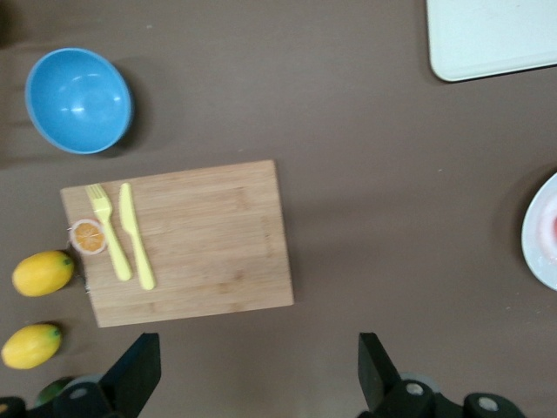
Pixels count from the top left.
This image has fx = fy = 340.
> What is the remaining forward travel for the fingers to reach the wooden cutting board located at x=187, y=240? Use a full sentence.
The approach depth from the fingertips to the wooden cutting board located at x=187, y=240 is about 0.365 m.
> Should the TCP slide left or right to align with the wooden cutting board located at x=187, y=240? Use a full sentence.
To center on the wooden cutting board located at x=187, y=240, the arm must translate left.
